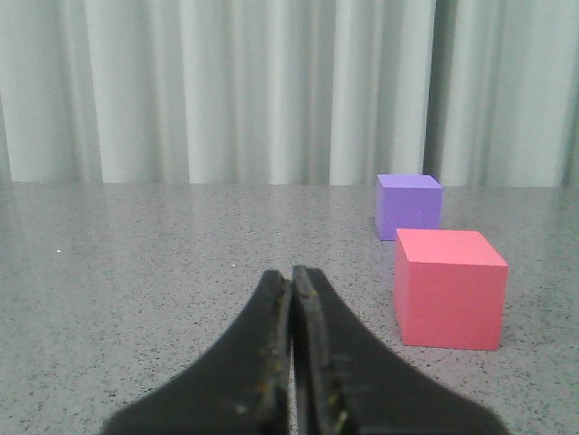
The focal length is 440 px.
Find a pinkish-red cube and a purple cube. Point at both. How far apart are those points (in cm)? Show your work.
Pinkish-red cube: pixel (449, 272), depth ≈ 28.1 cm
Purple cube: pixel (409, 199), depth ≈ 46.8 cm
Gap across the image ≈ 5.1 cm
Depth gap = 46.8 − 28.1 = 18.7 cm
Straight-line distance = √(gap across the image² + depth gap²) = √(5.1² + 18.7²) = 19.4 cm
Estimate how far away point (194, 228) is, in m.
0.523
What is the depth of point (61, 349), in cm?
29.7
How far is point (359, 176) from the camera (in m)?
0.731
